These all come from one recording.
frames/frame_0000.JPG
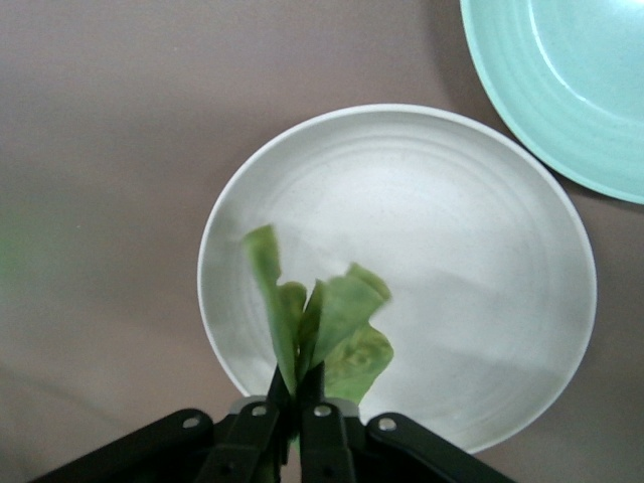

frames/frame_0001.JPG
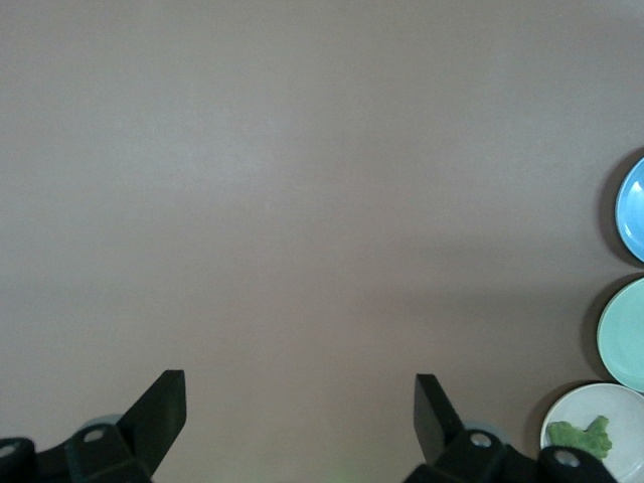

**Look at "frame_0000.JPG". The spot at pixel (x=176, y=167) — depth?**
Somewhere near 221 mm.

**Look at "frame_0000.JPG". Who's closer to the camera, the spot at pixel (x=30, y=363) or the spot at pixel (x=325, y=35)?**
The spot at pixel (x=325, y=35) sits closer.

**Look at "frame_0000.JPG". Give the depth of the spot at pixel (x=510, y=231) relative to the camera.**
188 mm or so.

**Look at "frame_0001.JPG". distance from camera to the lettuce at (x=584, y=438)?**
643 mm from the camera.

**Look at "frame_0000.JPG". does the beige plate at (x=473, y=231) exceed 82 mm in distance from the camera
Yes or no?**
Yes

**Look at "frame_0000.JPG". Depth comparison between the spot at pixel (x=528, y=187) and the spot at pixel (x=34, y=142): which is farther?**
The farther one is the spot at pixel (x=34, y=142).

